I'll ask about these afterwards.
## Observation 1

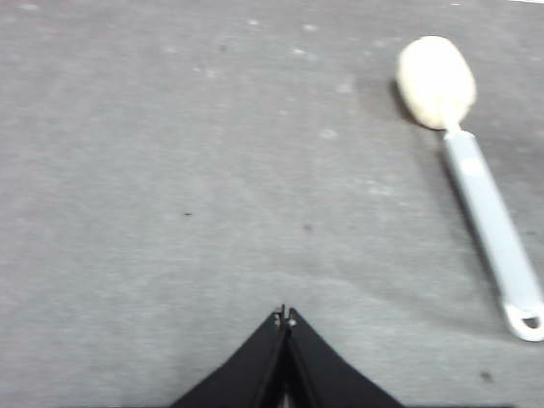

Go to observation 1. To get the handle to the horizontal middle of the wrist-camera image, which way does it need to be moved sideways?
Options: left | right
left

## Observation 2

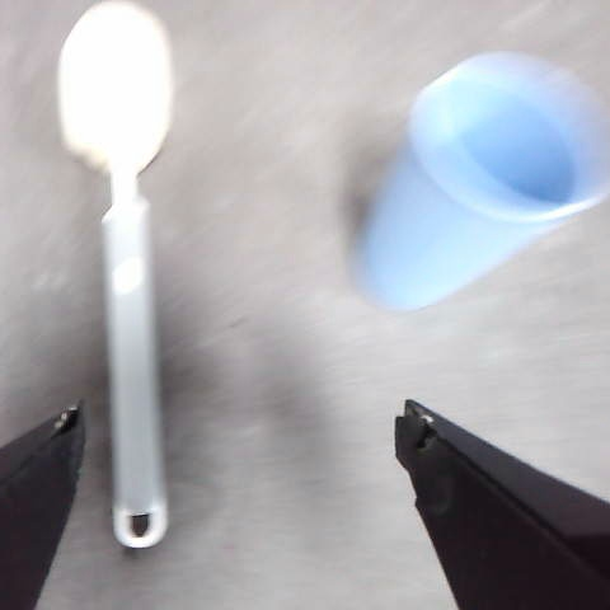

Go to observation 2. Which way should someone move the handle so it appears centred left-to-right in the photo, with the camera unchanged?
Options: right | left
right

